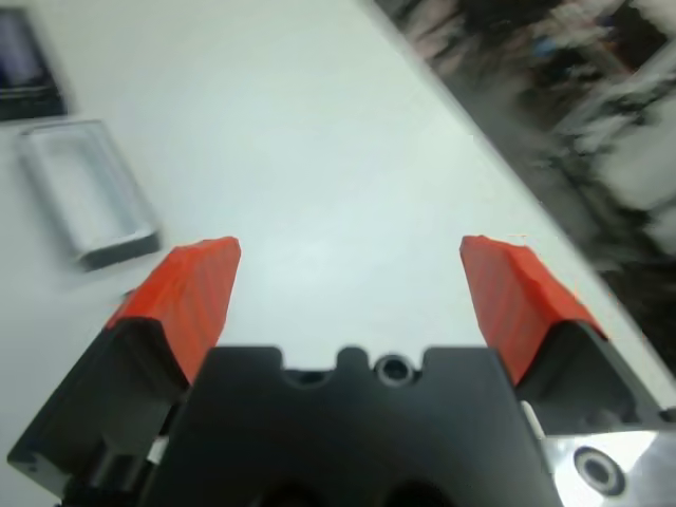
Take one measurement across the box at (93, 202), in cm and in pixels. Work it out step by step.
Physical size ≈ 10.6 cm
Edges: (51, 123), (124, 260)
Size in pixels = √((124 - 51)² + (260 - 123)²) = 155 px
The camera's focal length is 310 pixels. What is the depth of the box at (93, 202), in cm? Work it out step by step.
Distance = focal length · physical size / size in pixels = 310 · 10.6 / 155 = 21.2 cm
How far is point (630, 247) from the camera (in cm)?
232.9
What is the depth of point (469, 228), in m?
0.403
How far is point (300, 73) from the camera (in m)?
0.391
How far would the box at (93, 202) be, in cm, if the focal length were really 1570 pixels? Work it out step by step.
Distance = focal length · physical size / size in pixels = 1570 · 10.6 / 155 = 107.4 cm
